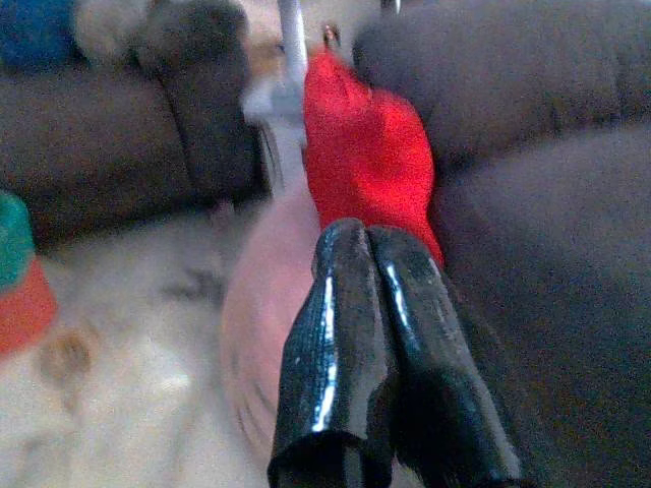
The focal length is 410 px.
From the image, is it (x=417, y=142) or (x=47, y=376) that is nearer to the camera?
(x=417, y=142)

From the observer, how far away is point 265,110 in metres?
0.85

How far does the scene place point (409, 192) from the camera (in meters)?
0.44

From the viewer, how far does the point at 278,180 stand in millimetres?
1145

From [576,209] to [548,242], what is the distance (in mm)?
41

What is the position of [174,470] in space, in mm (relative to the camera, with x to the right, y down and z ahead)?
(-242, 375, 665)

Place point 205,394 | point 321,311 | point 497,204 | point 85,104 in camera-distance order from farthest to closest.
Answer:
point 85,104, point 205,394, point 497,204, point 321,311

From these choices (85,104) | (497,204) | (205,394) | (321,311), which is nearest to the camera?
(321,311)

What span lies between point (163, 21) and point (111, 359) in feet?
2.52

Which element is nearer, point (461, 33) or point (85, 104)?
point (461, 33)

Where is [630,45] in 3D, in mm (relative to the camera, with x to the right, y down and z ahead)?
(301, -191, 402)

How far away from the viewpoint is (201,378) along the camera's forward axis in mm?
803

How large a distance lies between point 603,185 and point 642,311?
0.14 metres

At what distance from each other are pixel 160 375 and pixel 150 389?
0.107ft

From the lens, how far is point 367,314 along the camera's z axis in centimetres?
6.1

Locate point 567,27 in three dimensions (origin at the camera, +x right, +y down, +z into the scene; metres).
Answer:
(0.271, -0.236, 0.454)

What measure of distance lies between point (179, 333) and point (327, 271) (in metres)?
0.89

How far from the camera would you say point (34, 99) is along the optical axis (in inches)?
37.22

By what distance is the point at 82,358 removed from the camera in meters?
0.84

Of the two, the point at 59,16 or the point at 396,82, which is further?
the point at 59,16

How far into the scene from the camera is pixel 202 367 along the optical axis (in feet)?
2.69

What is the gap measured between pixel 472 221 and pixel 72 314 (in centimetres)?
91.5

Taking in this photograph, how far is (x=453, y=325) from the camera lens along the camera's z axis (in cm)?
6.1
